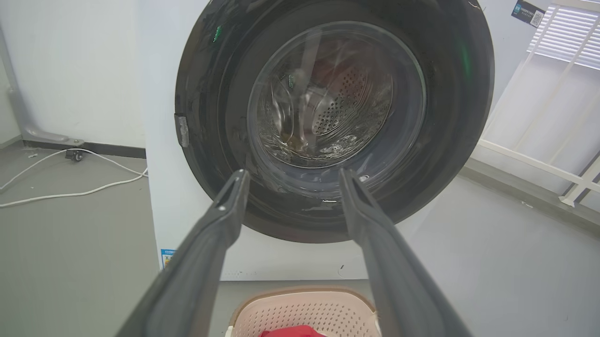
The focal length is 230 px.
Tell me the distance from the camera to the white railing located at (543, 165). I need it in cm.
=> 150.8
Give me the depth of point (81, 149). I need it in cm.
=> 94.8
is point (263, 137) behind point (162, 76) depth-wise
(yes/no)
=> yes
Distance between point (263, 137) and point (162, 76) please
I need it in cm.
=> 17.9
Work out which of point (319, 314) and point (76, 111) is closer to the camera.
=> point (319, 314)
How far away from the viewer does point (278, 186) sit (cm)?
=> 44.1
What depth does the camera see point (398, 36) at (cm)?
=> 33.1
